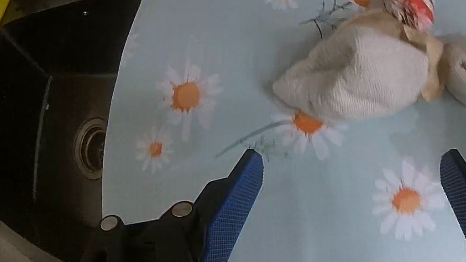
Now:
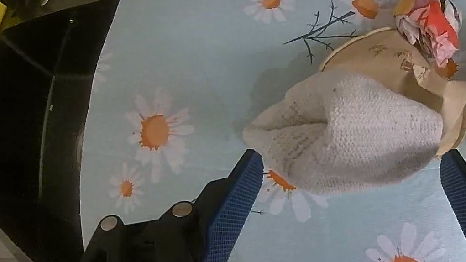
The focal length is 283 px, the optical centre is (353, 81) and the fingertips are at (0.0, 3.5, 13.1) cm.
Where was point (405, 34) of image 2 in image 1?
[394, 14]
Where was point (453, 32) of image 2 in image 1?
[429, 11]
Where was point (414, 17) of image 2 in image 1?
[400, 0]
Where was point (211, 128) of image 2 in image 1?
[239, 89]
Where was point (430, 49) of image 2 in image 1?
[413, 23]
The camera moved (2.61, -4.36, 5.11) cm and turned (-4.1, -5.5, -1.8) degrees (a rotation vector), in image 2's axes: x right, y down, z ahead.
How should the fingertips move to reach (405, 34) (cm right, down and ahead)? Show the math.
Same point in image 1: (394, 14)
Lens distortion: small
With the camera's turn undone = (394, 14) rotated by (4.1, 5.5, 1.8) degrees = (426, -8)
Disparity in y = -8 − 34 = -42 px
Pixels from centre = -8 − 81 = -89 px
Depth = (focal length × move down − pixels from centre × move ahead) / disparity = (283 × (-4.36) − (-89) × 5.11) / (-42) = (-1233.88 − (-454.79)) / (-42) = -779.09 / (-42) = 18.5 cm
Right of the camera = (x − centre x) × depth / focal length = (405 − 353) × 18.5 / 283 = 3.4 cm
Down from the camera = (y − centre y) × depth / focal length = (34 − 81) × 18.5 / 283 = -3.1 cm
From the fingertips = (right, down, depth) − fingertips = (3.4, -3.1, 18.5) − (0.0, 3.5, 13.1) = (3.4, -6.6, 5.4) cm
Between the fingers? no
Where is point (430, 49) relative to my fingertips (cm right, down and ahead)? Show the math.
Same point in image 1: (413, 23)
Lens distortion: small
With the camera's turn undone = (413, 23) rotated by (4.1, 5.5, 1.8) degrees = (446, 2)
Disparity in y = 2 − 49 = -47 px
Pixels from centre = 2 − 81 = -79 px
Depth = (focal length × move down − pixels from centre × move ahead) / disparity = (283 × (-4.36) − (-79) × 5.11) / (-47) = (-1233.88 − (-403.69)) / (-47) = -830.19 / (-47) = 17.7 cm
Right of the camera = (x − centre x) × depth / focal length = (430 − 353) × 17.7 / 283 = 4.8 cm
Down from the camera = (y − centre y) × depth / focal length = (49 − 81) × 17.7 / 283 = -2.0 cm
From the fingertips = (right, down, depth) − fingertips = (4.8, -2.0, 17.7) − (0.0, 3.5, 13.1) = (4.8, -5.5, 4.6) cm
Between the fingers? no
